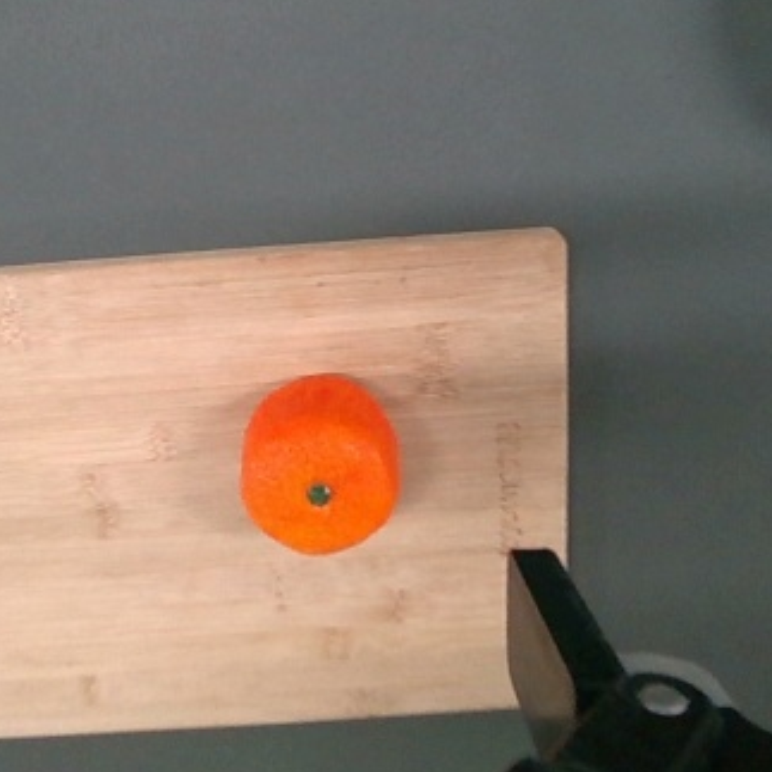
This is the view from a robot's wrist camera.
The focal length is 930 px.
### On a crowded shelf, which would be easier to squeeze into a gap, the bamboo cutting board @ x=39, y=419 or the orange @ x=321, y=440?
the orange

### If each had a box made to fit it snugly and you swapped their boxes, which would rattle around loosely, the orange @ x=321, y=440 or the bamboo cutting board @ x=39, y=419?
the orange

